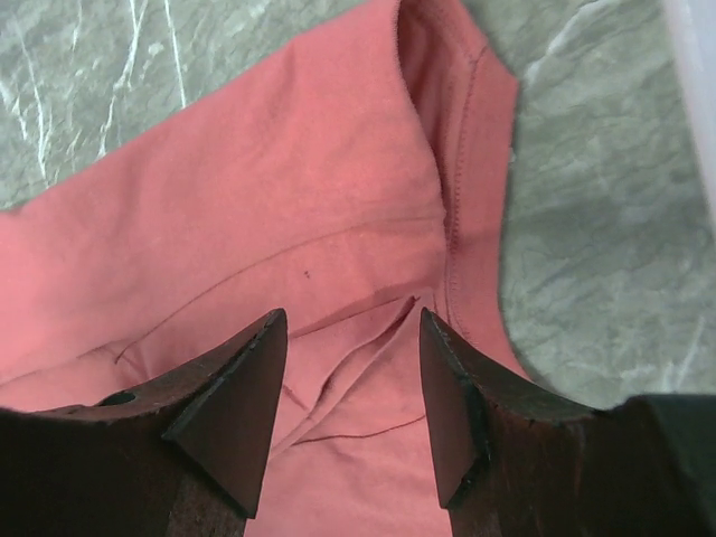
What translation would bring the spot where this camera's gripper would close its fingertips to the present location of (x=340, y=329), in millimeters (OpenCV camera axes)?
(-7, 12, 61)

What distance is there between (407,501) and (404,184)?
0.166 meters

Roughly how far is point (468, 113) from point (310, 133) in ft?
0.219

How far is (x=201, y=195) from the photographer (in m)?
0.220

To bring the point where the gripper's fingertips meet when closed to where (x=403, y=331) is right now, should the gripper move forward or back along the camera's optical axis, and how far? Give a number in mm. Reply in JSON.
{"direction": "forward", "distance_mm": 52}

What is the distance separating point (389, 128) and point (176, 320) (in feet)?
0.538

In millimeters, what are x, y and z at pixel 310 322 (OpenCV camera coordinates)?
(-29, 28, 222)

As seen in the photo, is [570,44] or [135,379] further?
[135,379]

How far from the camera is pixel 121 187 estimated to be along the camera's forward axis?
0.758ft

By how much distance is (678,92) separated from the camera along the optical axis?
15.4cm

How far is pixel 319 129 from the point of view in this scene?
187 mm

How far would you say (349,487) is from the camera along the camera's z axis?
24.1cm

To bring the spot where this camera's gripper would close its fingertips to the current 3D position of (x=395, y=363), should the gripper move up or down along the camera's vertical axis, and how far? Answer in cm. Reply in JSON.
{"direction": "down", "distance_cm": 2.8}

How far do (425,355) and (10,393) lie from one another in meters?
0.357

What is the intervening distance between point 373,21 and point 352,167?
56 millimetres

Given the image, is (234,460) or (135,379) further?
(135,379)

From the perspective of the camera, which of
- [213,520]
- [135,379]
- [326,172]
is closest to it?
[213,520]

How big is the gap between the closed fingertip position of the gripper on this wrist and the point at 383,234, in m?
0.055

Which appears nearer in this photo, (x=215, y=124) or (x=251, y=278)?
(x=215, y=124)

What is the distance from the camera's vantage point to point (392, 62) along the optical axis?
6.05 inches

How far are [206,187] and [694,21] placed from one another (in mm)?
200

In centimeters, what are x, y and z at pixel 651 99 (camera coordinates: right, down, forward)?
(10.3, -6.0, 15.7)

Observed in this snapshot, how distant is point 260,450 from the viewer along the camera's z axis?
0.371 feet

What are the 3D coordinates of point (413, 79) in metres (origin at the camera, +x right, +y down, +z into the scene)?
(0.018, -0.074, 0.175)

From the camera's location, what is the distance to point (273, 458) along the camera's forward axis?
0.832ft

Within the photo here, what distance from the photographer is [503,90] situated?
0.166 m

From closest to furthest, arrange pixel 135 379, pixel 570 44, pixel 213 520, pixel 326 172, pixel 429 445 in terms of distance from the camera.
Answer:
pixel 213 520 → pixel 570 44 → pixel 326 172 → pixel 429 445 → pixel 135 379
